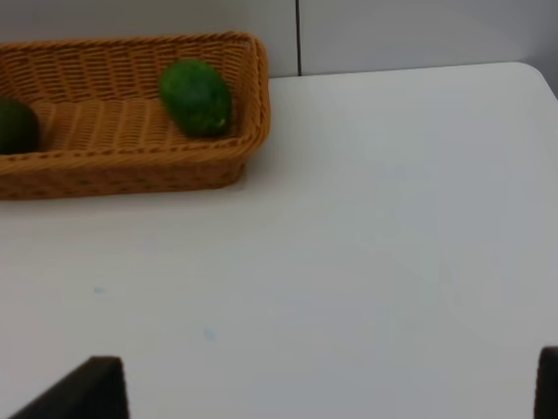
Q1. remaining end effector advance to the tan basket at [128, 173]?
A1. 40 cm ahead.

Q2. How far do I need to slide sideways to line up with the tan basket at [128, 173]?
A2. It's 16 cm left.

